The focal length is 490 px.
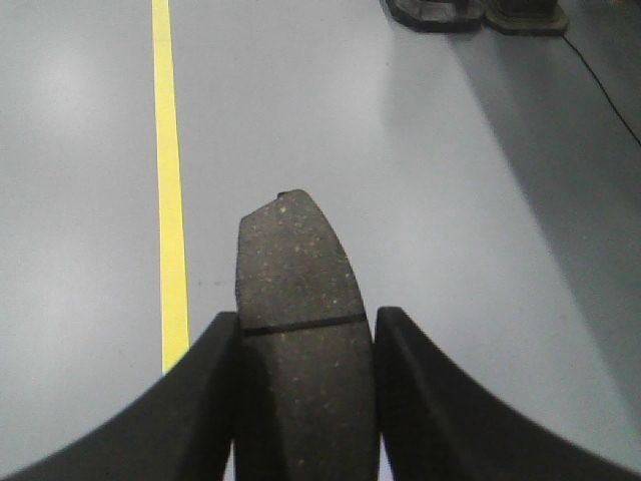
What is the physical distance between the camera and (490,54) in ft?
5.843

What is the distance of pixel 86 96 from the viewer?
4.442ft

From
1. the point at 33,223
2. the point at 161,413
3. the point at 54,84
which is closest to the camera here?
the point at 161,413

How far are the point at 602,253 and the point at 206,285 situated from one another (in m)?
1.067

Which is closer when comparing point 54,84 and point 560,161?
point 54,84

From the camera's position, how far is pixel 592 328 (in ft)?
4.032

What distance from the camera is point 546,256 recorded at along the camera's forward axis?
1.327 m

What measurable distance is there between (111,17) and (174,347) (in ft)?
3.568

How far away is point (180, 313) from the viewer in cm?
106.7

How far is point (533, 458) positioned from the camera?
6.3 centimetres

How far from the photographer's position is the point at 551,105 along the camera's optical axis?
5.508 feet

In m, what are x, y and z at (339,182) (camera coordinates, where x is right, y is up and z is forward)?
(0.080, 0.098, 1.340)

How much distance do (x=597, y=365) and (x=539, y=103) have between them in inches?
35.12

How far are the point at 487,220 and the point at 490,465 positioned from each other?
4.518 feet

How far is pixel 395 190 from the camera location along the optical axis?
53.54 inches

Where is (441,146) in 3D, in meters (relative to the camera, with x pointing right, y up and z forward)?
(0.395, 0.217, 1.484)

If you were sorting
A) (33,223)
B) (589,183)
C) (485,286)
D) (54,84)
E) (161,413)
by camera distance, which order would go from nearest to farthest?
1. (161,413)
2. (33,223)
3. (485,286)
4. (54,84)
5. (589,183)

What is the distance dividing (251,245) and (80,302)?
101.8cm

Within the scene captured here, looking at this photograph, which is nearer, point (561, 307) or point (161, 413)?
point (161, 413)

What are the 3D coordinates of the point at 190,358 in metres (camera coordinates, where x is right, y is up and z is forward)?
(-0.023, -0.027, 0.095)

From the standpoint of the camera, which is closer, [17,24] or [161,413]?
[161,413]

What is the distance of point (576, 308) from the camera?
1.253m

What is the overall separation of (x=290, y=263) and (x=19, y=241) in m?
1.143
